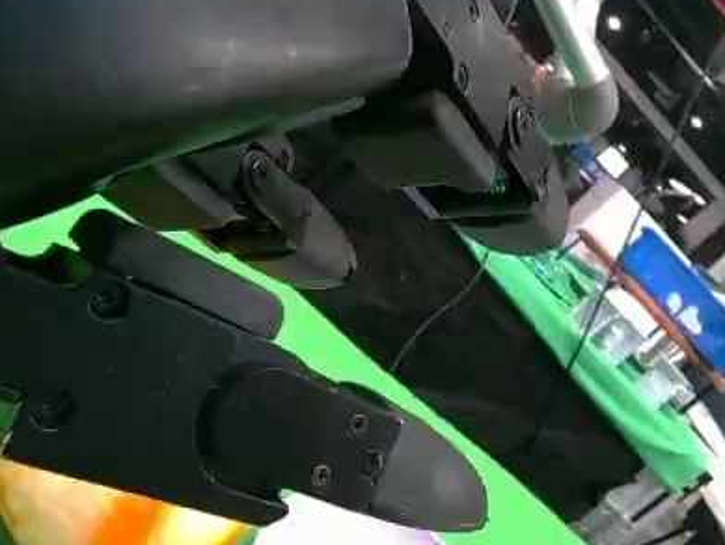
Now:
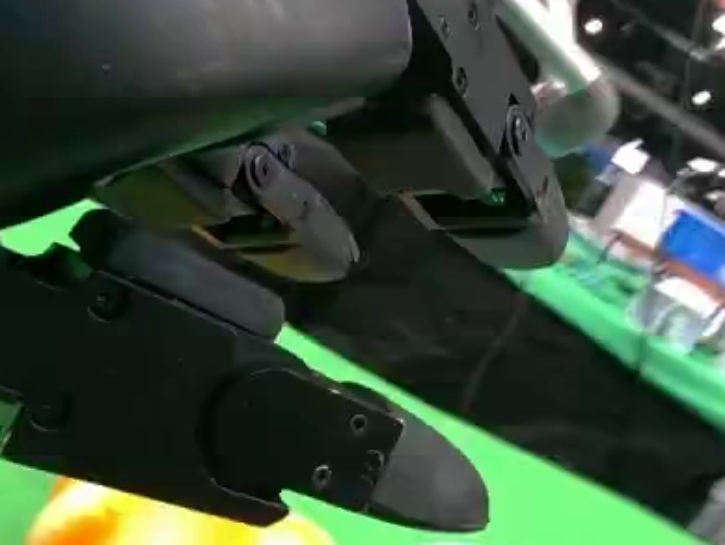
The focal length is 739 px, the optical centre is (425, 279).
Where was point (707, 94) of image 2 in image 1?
[702, 120]
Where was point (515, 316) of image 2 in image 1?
[467, 289]
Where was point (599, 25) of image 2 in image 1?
[621, 25]
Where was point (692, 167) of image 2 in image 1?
[672, 186]
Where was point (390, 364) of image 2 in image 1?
[337, 308]
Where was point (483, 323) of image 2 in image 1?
[435, 288]
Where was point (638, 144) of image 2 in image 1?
[622, 150]
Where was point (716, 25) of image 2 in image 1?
out of view
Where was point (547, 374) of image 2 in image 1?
[482, 351]
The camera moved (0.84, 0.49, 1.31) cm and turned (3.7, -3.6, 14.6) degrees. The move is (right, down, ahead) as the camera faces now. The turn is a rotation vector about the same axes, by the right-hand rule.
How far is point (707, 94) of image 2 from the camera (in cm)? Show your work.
Match in image 1: (702, 120)
Lens distortion: small
Without the rotation = (702, 120) rotated by (-3.7, 3.6, -14.6) degrees = (707, 95)
Parallax in y = 95 - 94 = 1 px, too small to triangulate
Depth by eye: about 596.0 cm
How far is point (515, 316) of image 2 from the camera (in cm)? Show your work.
Match in image 1: (467, 289)
Lens distortion: small
Without the rotation = (467, 289) rotated by (-3.7, 3.6, -14.6) degrees = (521, 320)
Parallax in x = 521 - 515 = 6 px, too small to triangulate
Depth by eye: about 92.2 cm
